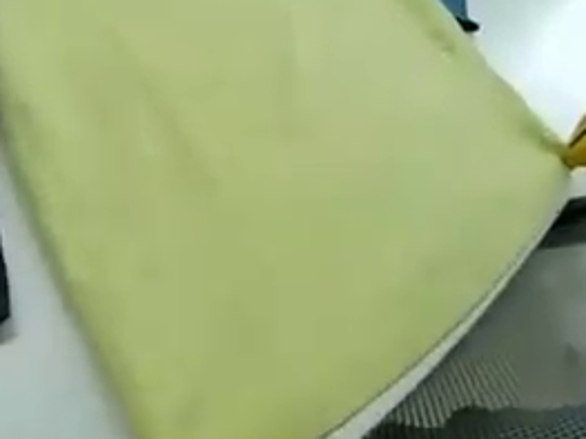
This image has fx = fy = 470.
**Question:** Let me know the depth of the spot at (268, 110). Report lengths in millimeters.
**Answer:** approximately 207 mm

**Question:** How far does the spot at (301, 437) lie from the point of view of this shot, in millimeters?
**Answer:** approximately 144 mm

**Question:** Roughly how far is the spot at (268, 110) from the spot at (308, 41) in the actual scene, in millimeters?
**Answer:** approximately 70 mm

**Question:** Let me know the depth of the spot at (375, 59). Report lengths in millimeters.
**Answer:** approximately 273 mm

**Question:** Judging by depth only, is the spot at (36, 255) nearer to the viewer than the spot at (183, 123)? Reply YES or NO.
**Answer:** YES

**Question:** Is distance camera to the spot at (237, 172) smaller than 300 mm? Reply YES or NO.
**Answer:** YES

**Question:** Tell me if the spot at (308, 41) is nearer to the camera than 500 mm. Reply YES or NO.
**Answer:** YES

